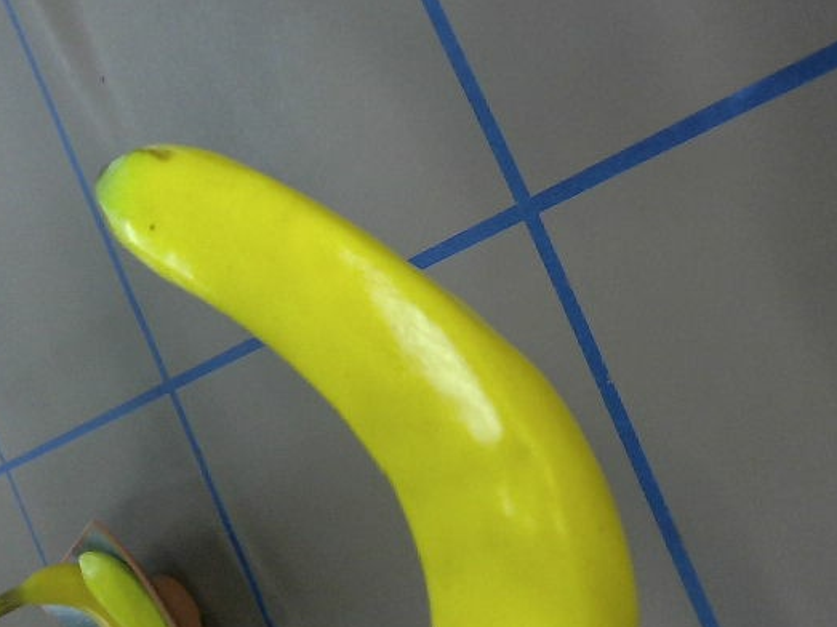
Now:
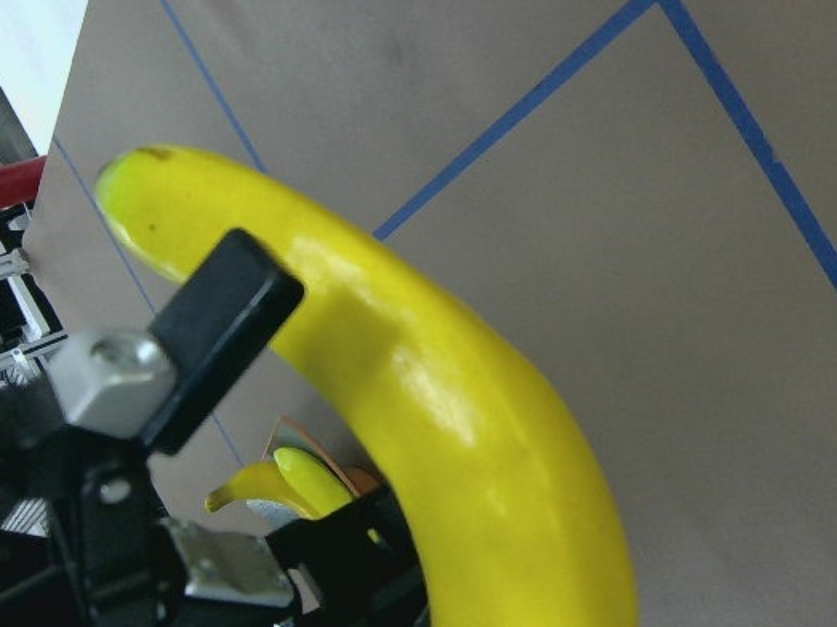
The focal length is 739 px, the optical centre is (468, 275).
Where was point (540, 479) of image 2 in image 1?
moved
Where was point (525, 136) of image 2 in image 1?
hidden
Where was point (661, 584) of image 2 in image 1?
out of view
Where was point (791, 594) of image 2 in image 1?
out of view
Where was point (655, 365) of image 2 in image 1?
hidden
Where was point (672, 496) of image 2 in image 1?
hidden
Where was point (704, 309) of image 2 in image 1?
hidden
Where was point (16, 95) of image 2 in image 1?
out of view
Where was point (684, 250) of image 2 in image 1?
hidden
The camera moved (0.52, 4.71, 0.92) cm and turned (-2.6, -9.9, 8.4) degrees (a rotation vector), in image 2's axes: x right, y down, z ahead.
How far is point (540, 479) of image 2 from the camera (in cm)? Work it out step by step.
In image 1: it moved, so can't triangulate
Depth ≈ 13.2 cm
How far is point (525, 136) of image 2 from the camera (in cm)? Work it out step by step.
In image 1: hidden, so can't triangulate
Depth ≈ 45.9 cm
